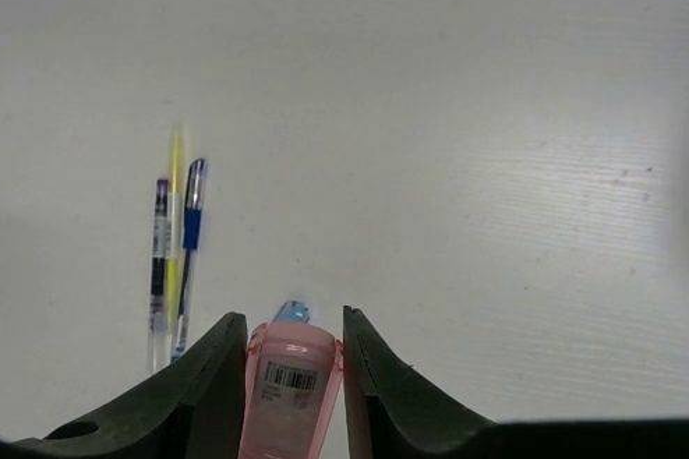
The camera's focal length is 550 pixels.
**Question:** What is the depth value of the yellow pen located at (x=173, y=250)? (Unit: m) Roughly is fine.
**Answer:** About 0.39 m.

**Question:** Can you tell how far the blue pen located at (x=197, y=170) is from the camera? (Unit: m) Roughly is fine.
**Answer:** About 0.39 m.

